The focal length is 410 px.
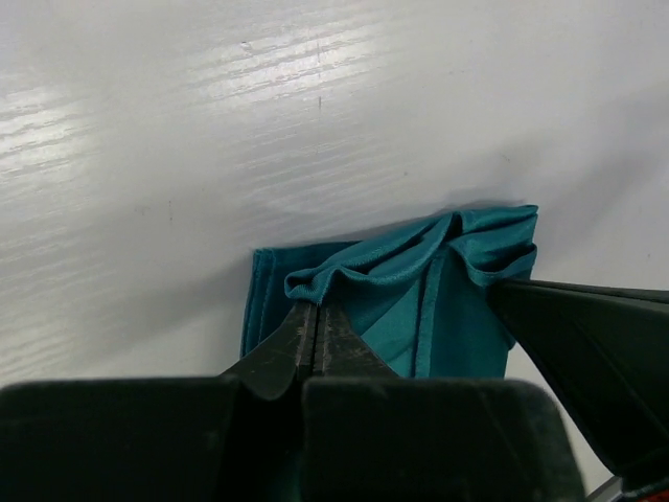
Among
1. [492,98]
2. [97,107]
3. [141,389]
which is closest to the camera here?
[141,389]

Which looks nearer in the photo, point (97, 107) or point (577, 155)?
point (97, 107)

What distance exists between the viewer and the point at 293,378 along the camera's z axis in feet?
0.245

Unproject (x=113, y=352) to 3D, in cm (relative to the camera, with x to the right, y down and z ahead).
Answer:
(-8.5, 3.6, 15.4)

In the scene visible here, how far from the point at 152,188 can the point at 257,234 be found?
0.042 meters

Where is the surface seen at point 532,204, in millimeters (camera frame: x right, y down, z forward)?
(110, -30, 230)

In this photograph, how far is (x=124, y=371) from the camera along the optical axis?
0.158 meters

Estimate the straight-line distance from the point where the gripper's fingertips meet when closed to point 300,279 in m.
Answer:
0.012

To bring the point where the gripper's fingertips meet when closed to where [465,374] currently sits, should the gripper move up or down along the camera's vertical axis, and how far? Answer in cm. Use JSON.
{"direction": "down", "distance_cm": 4.3}

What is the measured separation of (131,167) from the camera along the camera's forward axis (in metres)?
0.137

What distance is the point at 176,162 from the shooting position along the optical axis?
143mm

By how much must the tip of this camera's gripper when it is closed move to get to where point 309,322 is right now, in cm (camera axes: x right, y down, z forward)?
(-0.2, 0.2, -3.8)

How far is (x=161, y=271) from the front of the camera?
15.2 cm

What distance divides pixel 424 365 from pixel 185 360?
4.52 inches

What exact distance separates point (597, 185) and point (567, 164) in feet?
0.115

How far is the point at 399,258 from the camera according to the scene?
0.180m

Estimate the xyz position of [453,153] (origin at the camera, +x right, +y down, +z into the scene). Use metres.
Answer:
(0.055, -0.049, 0.195)

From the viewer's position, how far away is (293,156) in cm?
16.1

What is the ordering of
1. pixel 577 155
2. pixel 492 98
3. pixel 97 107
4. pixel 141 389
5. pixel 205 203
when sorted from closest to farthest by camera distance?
pixel 141 389, pixel 97 107, pixel 205 203, pixel 492 98, pixel 577 155

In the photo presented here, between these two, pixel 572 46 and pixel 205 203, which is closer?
pixel 205 203

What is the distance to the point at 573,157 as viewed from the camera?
9.17 inches

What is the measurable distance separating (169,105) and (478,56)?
0.135 metres

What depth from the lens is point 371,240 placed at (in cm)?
18.0

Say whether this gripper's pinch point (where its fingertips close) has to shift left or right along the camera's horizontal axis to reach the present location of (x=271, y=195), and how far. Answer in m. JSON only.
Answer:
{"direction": "left", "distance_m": 0.020}

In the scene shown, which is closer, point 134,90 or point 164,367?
point 134,90

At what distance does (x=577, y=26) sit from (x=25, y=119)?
242 millimetres

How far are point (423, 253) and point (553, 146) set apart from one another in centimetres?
10.8
